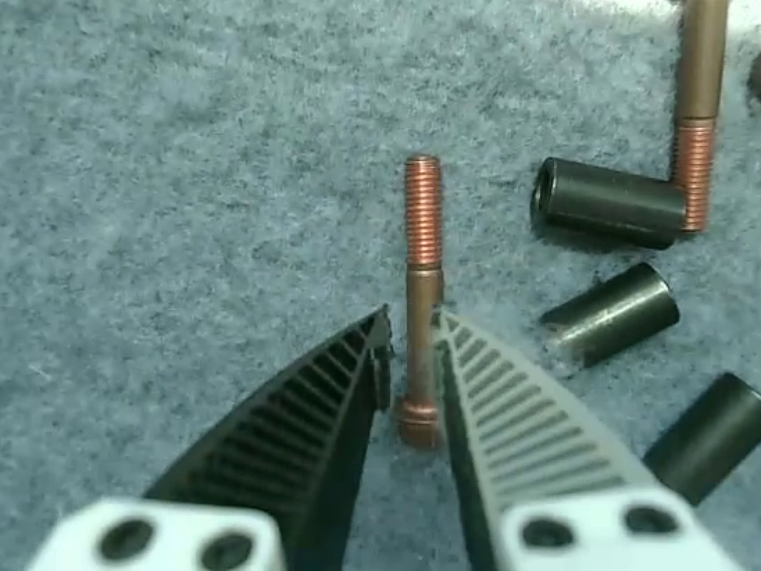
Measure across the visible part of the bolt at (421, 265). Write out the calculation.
Actual span: about 7.5 cm
Edge pixels: (416, 446), (425, 156)
Apparent span = sqrt((425 - 416)^2 + (446 - 156)^2) = 290 px
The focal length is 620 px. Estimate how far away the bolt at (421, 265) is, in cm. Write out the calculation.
Depth = focal length * actual span / apparent span = 620 * 7.5 / 290 = 16.0 cm
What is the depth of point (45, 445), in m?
0.17
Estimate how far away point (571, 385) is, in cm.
17.4
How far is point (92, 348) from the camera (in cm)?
16.6
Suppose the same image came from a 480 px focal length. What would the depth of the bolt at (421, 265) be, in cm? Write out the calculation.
Depth = focal length * actual span / apparent span = 480 * 7.5 / 290 = 12.4 cm
